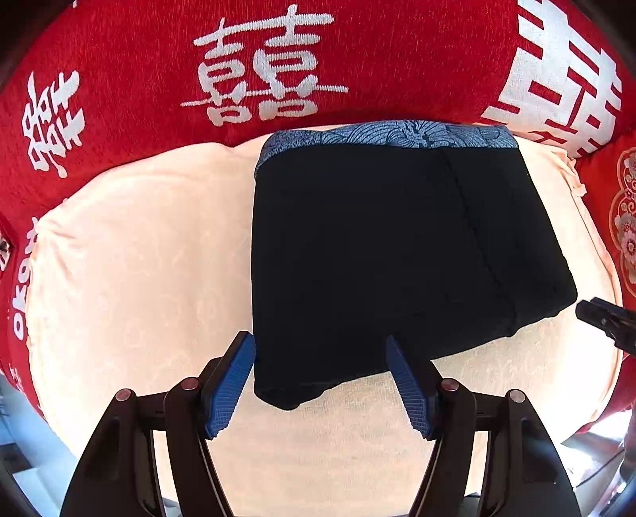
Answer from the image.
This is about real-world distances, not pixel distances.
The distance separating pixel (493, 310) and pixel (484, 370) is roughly 4.0 in.
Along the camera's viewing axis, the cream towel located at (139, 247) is 9.6 in out.
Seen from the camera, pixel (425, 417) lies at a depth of 2.5 in.
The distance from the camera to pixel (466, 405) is 2.3 in.
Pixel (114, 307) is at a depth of 8.8 in.
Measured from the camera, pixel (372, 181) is 6.4 in away.
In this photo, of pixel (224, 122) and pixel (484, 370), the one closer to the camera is pixel (484, 370).
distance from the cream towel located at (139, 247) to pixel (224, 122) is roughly 7.3 in
